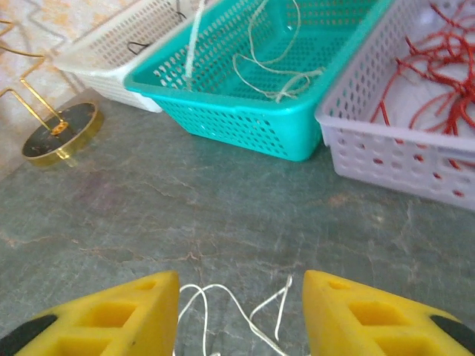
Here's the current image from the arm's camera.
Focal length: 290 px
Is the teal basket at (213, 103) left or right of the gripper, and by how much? Left: 2.4 centimeters.
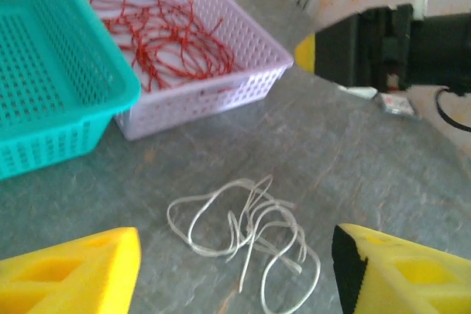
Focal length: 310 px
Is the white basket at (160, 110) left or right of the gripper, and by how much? Left: 8.3 centimeters.
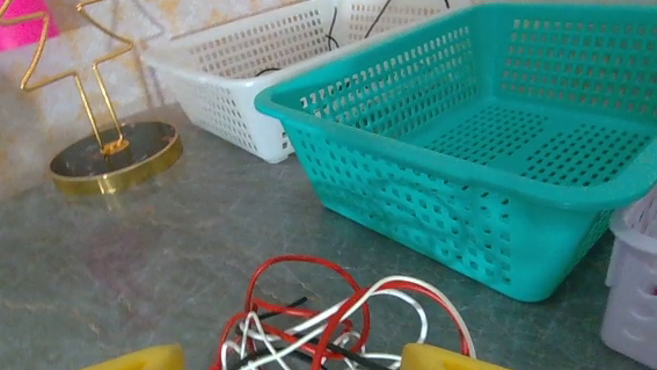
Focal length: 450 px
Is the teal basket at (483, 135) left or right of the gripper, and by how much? Right: 19.6 centimeters.
